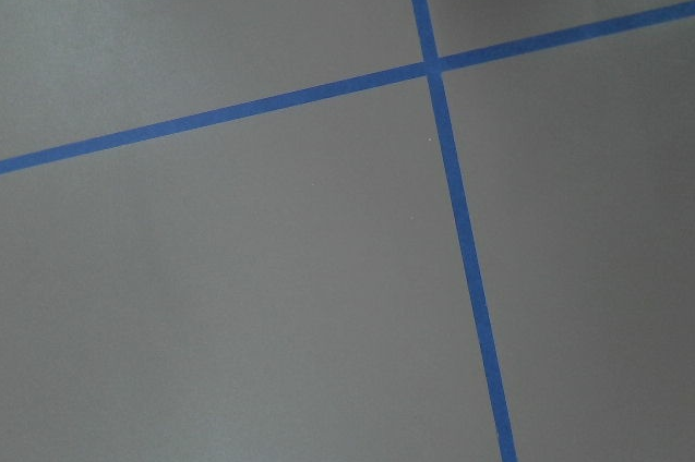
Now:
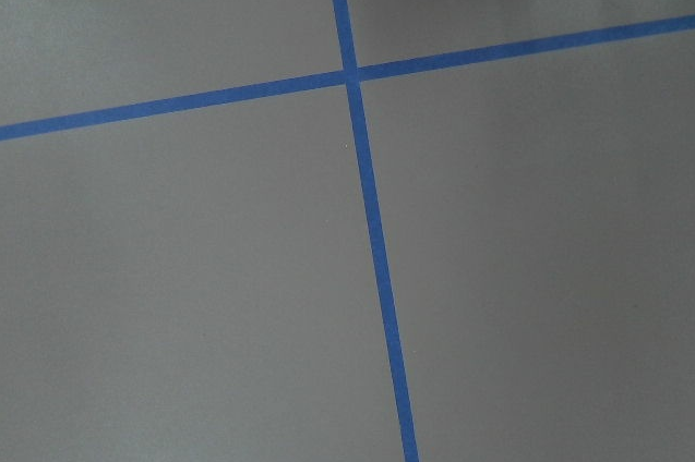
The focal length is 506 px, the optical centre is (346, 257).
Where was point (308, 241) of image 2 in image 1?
[392, 240]
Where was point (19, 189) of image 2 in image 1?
[105, 200]
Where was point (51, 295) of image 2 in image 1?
[138, 304]
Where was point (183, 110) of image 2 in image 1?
[262, 113]
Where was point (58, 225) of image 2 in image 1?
[143, 234]
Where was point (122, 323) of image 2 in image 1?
[207, 330]
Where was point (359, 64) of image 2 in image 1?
[440, 55]
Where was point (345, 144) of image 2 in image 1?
[428, 138]
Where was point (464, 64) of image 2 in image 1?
[553, 46]
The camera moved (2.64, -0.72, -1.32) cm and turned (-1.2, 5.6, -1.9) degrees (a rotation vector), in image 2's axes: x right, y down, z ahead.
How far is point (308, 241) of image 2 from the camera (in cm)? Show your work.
Same point in image 1: (392, 240)
Lens distortion: small
With the camera's turn undone = (392, 240) rotated by (1.2, -5.6, 1.9) degrees = (343, 230)
Parallax in x = 343 - 308 = 35 px
Pixels from centre = 343 - 346 = -3 px
Depth = (focal length × move right - pixels from centre × move ahead) / parallax = (506 × 2.64 - (-3) × (-1.32)) / 35 = (1335.84 - 3.96) / 35 = 1331.88 / 35 = 38.1 cm
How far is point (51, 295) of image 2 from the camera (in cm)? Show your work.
Same point in image 1: (138, 304)
Lens distortion: small
With the camera's turn undone = (138, 304) rotated by (1.2, -5.6, 1.9) degrees = (77, 287)
Parallax in x = 77 - 51 = 26 px
Pixels from centre = 77 - 346 = -269 px
Depth = (focal length × move right - pixels from centre × move ahead) / parallax = (506 × 2.64 - (-269) × (-1.32)) / 26 = (1335.84 - 355.08) / 26 = 980.76 / 26 = 37.7 cm
